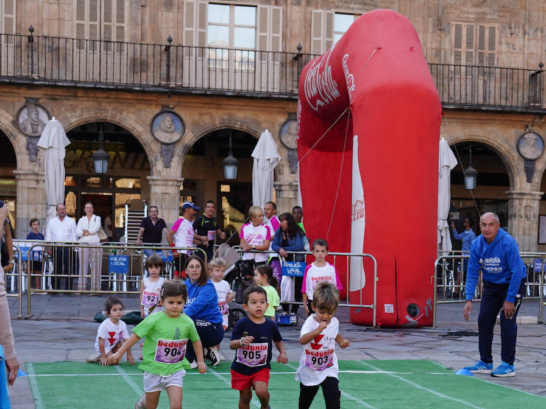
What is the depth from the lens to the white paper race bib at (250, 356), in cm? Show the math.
Edges: (236, 354), (267, 354)
True span across the line of sight ≈ 19.8 cm
Span in the image = 267 - 236 = 31 px
Focal length ≈ 980 px
Distance from the camera = focal length × true span / span in the image = 980 × 19.8 / 31 = 625.9 cm
